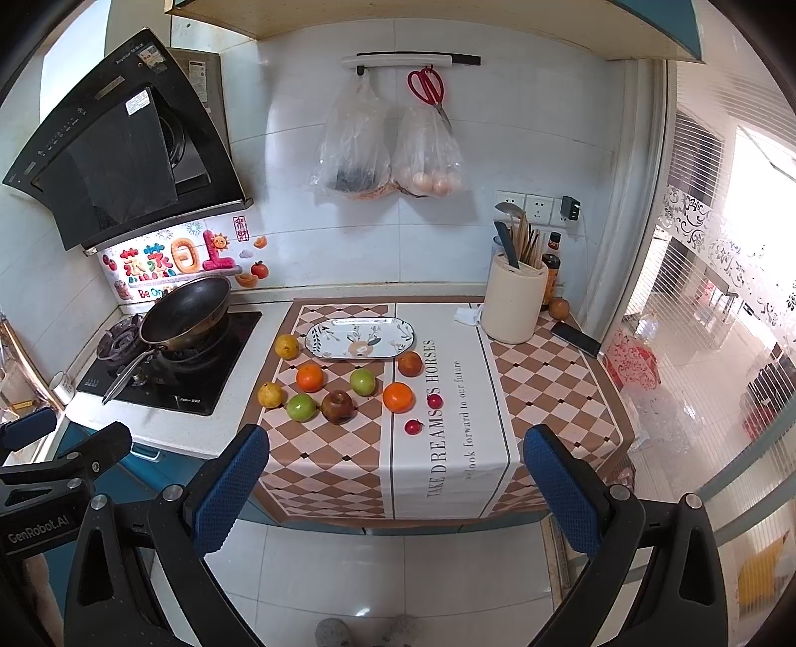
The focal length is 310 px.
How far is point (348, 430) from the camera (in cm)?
60.4
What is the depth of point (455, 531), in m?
1.060
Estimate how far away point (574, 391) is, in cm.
65.1
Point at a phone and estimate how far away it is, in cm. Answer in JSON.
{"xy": [576, 338], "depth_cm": 78.2}
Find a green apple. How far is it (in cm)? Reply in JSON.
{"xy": [301, 407], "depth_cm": 60.7}
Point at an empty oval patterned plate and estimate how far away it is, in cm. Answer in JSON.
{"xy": [359, 337], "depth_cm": 81.5}
